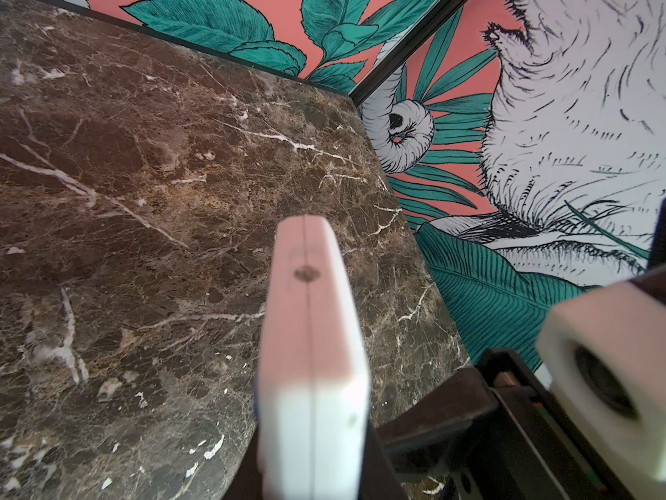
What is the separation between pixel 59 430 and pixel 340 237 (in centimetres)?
38.7

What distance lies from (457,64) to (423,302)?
487mm

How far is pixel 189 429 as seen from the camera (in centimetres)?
24.1

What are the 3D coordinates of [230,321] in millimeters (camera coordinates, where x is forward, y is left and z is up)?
(299, 112, -72)

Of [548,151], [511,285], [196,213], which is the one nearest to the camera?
[196,213]

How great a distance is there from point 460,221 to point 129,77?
0.67 m

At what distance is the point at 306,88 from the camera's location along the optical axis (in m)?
0.57

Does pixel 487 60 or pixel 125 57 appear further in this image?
pixel 487 60

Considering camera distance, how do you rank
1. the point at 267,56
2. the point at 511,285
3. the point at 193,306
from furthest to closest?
the point at 511,285 → the point at 267,56 → the point at 193,306

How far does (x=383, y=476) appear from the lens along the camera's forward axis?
6.4 cm

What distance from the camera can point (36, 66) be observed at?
24.3 cm

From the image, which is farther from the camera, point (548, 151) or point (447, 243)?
point (447, 243)

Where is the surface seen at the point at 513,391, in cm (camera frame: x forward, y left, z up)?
(13.3, -8.0, -5.8)

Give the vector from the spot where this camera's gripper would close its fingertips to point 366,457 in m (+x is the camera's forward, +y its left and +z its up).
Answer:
(-0.029, -0.016, 0.004)

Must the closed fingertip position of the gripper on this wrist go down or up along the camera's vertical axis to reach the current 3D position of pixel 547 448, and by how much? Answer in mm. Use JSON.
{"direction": "down", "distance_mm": 22}

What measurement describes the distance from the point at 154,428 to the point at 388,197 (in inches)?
22.43

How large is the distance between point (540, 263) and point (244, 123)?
624mm

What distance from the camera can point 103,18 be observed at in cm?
31.4

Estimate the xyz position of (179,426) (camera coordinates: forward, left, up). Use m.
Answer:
(0.237, 0.134, -0.142)

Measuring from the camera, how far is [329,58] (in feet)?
1.99

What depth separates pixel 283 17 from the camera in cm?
46.7

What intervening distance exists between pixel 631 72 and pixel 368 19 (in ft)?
1.48

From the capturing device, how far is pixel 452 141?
660 millimetres

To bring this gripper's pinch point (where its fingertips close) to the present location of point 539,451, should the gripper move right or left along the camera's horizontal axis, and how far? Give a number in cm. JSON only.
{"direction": "right", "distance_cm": 8.5}

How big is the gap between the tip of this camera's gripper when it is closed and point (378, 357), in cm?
37.4

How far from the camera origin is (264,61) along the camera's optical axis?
1.726 ft

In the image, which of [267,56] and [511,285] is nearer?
[267,56]
